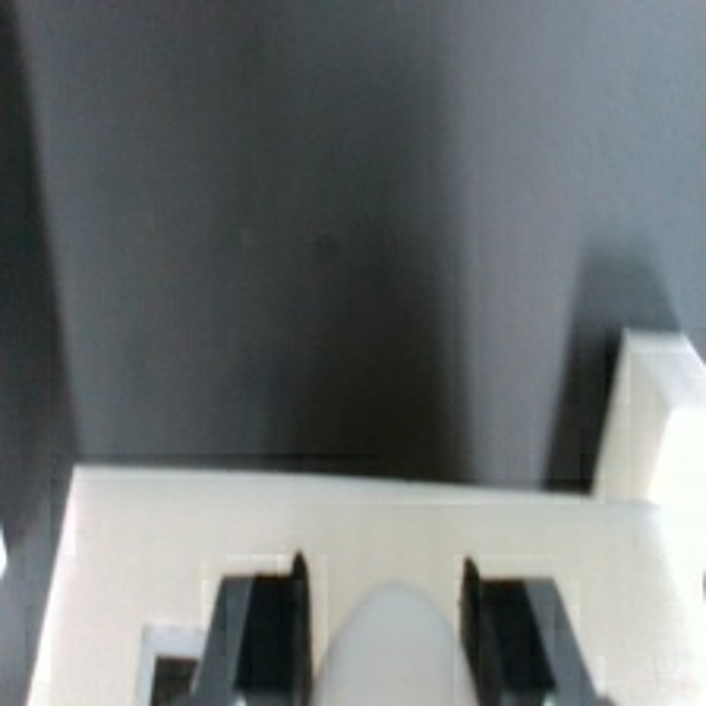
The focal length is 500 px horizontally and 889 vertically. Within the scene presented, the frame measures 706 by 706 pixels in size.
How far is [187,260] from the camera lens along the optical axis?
15.4 centimetres

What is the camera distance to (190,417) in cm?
17.0

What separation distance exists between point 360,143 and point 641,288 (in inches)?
3.64

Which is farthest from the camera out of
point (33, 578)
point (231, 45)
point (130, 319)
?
point (33, 578)

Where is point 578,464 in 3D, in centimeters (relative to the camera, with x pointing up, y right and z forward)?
(-2.3, 7.8, 17.7)

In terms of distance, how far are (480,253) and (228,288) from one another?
7.9cm

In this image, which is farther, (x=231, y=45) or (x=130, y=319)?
(x=130, y=319)

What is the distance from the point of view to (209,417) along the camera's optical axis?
170 millimetres

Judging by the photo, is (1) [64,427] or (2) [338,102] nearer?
(2) [338,102]

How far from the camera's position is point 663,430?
14.4 centimetres

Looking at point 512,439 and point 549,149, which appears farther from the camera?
point 512,439

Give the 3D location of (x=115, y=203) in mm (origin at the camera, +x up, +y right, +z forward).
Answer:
(24, -72, 148)

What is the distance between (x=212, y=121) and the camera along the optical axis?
0.464ft

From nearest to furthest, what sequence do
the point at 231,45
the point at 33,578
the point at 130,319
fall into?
the point at 231,45 → the point at 130,319 → the point at 33,578

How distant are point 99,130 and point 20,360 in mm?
57

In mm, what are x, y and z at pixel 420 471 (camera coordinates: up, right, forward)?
(-25, 22, 177)

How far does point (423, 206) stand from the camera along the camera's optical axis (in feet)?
0.490

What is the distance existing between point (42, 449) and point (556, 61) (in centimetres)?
18.0

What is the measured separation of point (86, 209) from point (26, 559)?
0.294 ft

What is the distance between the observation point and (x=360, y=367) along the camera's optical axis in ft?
0.541

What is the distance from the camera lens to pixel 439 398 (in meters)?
0.169

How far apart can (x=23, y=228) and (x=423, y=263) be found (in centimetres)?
12.1

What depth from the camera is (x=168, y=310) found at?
0.159 m
